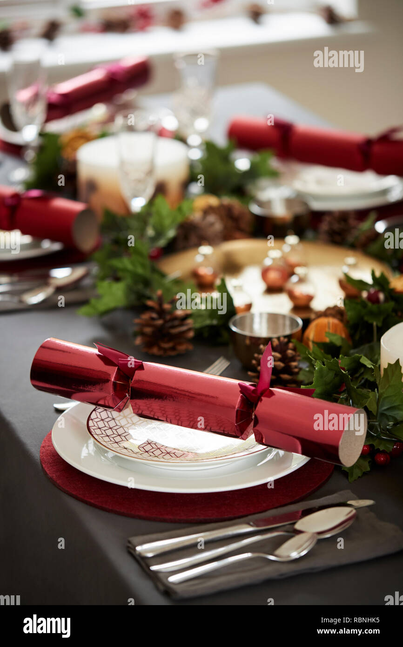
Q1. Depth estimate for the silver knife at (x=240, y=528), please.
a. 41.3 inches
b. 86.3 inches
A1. a

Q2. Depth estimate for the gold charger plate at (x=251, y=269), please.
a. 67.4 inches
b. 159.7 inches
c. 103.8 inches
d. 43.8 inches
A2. a

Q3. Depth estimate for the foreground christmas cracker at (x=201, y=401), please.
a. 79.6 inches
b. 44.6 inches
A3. b

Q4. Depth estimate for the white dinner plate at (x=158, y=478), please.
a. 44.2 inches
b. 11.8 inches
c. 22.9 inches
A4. a

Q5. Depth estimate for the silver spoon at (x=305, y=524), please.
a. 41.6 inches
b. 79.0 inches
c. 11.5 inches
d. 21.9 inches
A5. a

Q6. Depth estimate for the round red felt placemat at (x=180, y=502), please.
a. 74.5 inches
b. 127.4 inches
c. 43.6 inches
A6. c

